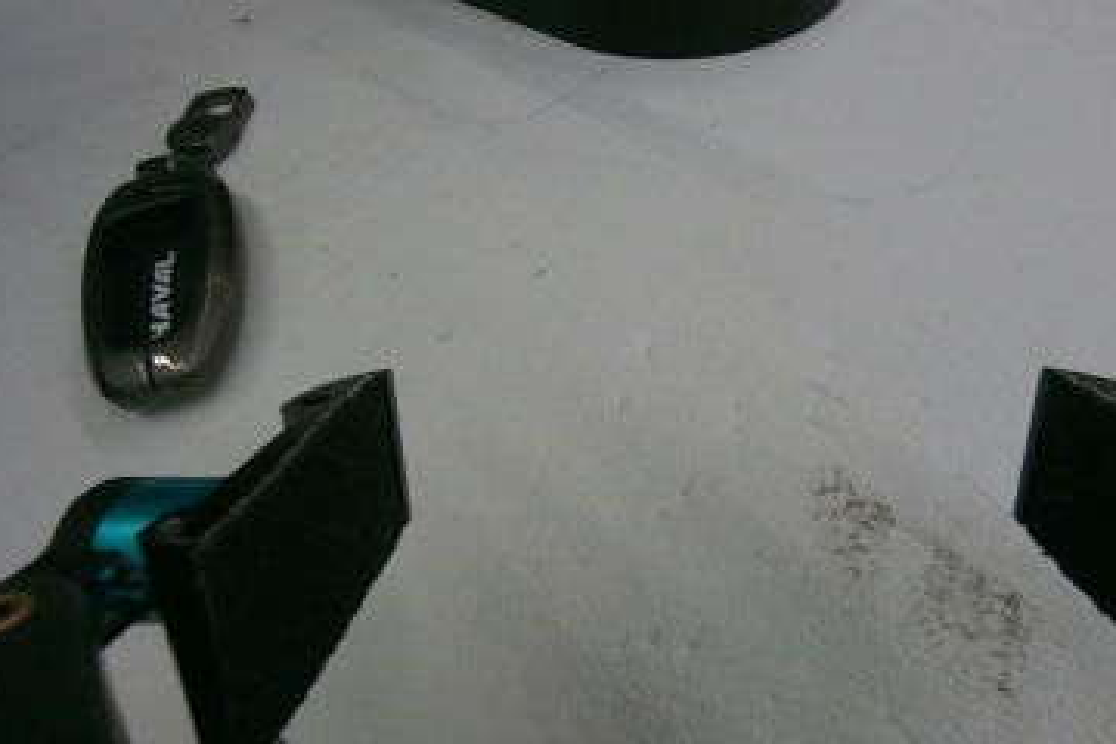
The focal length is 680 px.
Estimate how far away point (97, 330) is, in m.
0.172
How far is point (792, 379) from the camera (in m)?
0.169
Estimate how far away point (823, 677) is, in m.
0.129
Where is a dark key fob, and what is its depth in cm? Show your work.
Position in the image: (162, 271)
Edges: (87, 243), (239, 250)
Apparent size = sqrt((239 - 87)**2 + (250 - 243)**2) = 152 px
Real size ~ 4.1 cm
Depth = focal length * real size / apparent size = 680 * 4.1 / 152 = 18.3 cm
